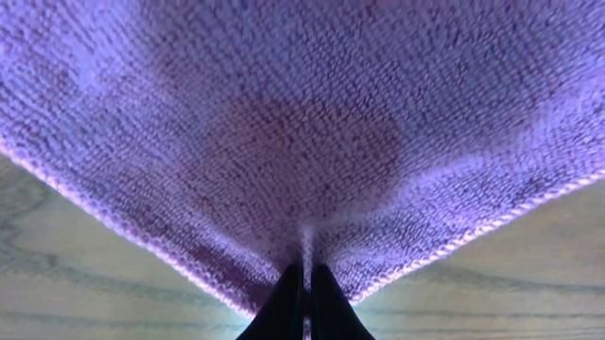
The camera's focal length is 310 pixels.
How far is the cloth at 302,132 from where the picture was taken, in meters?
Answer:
It's 0.074 m away.
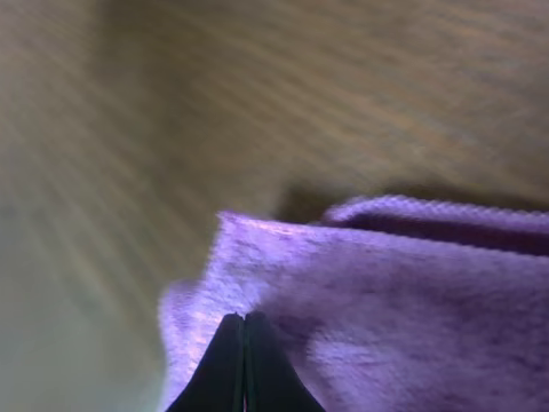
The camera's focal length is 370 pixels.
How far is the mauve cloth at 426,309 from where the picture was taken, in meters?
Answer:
It's 0.107 m away.
